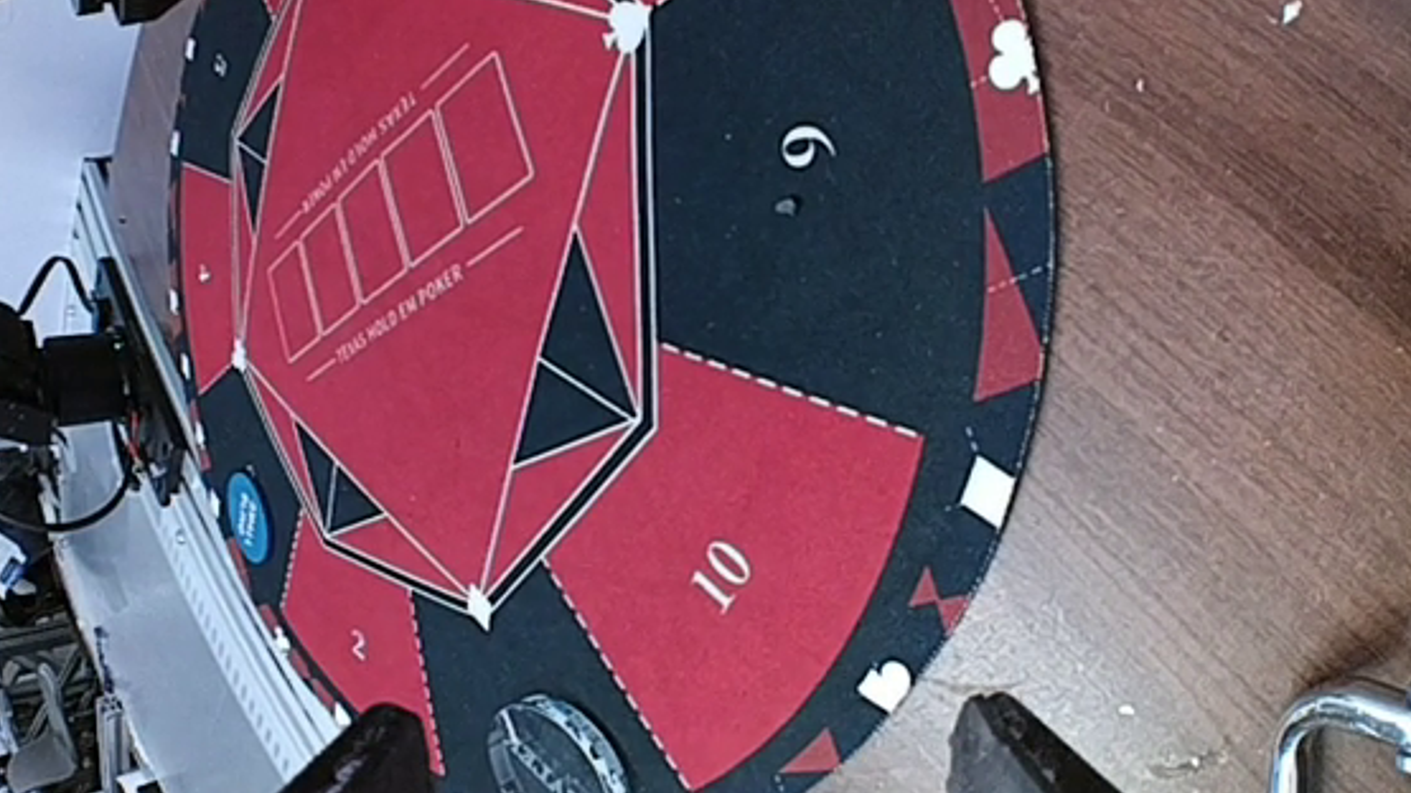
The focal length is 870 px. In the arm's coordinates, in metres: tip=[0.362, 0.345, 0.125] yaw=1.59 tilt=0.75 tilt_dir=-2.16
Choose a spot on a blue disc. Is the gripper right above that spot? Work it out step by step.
Blue disc: pixel (247, 512)
Going straight down, the gripper lands at: (985, 525)
Error right in the picture ≈ -0.373 m
Error up in the picture ≈ -0.061 m
Picture right, in the arm's axes = (cos(yaw), sin(yaw)) = (cos(1.59), sin(1.59)) = (-0.019, 1.000)
Picture up, in the arm's axes = (-sin(yaw), cos(yaw)) = (-1.000, -0.019)
Move = error right * picture right + error up * picture up = -0.373 * (-0.019, 1.000) + (-0.061) * (-1.000, -0.019) = (0.068, -0.372) m
Goal = tip + move = (0.362, 0.345) + (0.068, -0.372) = (0.430, -0.027) m
Distance to move = sqrt(0.068^2 + (-0.372)^2) = 0.378 m
Lined up (within 0.02 m)? 0.378 >= 0.02, so no
